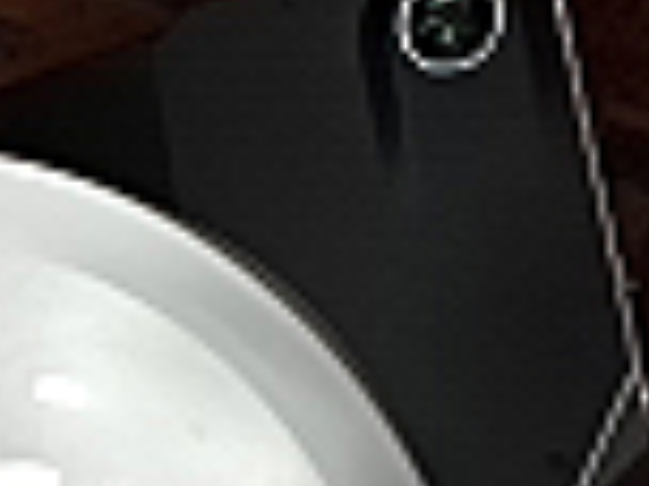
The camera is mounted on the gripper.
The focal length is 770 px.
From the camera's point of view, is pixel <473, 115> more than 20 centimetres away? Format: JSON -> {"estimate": true}
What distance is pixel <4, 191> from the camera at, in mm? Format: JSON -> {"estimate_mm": 122}
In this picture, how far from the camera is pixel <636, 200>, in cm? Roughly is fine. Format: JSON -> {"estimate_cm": 61}
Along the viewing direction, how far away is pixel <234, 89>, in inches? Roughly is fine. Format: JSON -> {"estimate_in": 18}
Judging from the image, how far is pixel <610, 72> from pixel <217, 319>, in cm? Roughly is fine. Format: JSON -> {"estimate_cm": 56}
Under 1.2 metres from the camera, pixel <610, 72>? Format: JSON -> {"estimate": true}
